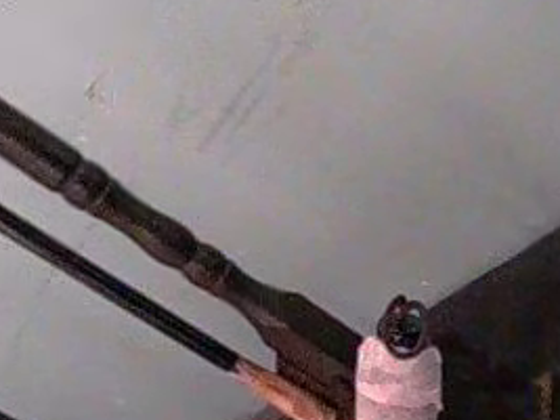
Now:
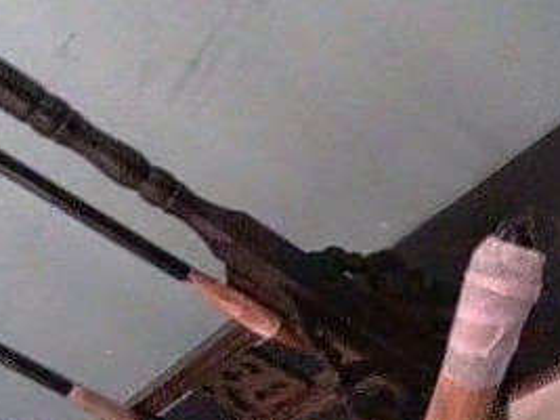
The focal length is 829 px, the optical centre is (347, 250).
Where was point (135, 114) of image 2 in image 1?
[163, 161]
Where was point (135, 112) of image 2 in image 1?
[163, 159]
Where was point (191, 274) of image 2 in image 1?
[239, 363]
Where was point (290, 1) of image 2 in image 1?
[338, 47]
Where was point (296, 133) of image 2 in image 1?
[336, 186]
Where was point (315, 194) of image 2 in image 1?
[353, 249]
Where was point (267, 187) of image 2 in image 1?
[301, 241]
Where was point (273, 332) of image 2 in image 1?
out of view
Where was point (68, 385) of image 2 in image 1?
out of view
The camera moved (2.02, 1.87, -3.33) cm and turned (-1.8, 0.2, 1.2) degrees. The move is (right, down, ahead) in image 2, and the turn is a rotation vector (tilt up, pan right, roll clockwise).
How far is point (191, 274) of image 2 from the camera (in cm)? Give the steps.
Match in image 1: (239, 363)
Lens distortion: small
With the camera's turn undone = (239, 363) rotated by (1.8, -0.2, -1.2) degrees = (239, 339)
Parallax in y = 339 − 274 = 65 px
Pixels from centre = 339 − 250 = 89 px
Depth = (focal length × move down − pixels from centre × move ahead) ÷ parallax = (829 × 1.87 − 89 × (-3.33)) ÷ 65 = (1550.23 − (-296.37)) ÷ 65 = 1846.6 ÷ 65 = 28.4 cm
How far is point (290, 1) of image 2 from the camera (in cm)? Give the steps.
Match in image 1: (338, 47)
Lens distortion: small
With the camera's turn undone = (338, 47) rotated by (1.8, -0.2, -1.2) degrees = (330, 19)
Parallax in x = 330 − 290 = 40 px
Pixels from centre = 330 − 347 = -17 px
Depth = (focal length × move right − pixels from centre × move ahead) ÷ parallax = (829 × 2.02 − (-17) × (-3.33)) ÷ 40 = (1674.58 − 56.61) ÷ 40 = 1617.97 ÷ 40 = 40.4 cm
